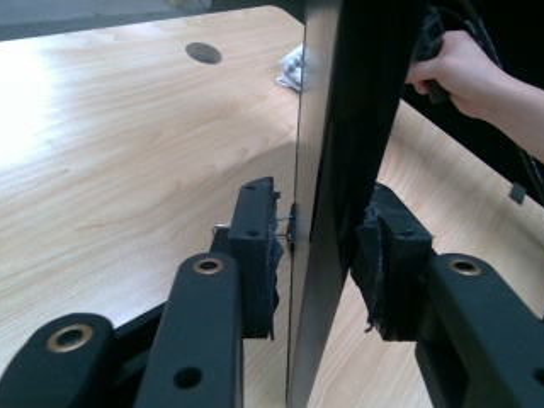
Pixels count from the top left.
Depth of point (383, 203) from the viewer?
Roughly 9.4cm
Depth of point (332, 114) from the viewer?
Roughly 6.9cm
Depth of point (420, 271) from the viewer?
Roughly 7.9cm
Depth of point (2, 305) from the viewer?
Roughly 23.8cm
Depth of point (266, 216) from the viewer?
Roughly 9.1cm
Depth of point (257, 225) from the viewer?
Roughly 8.6cm
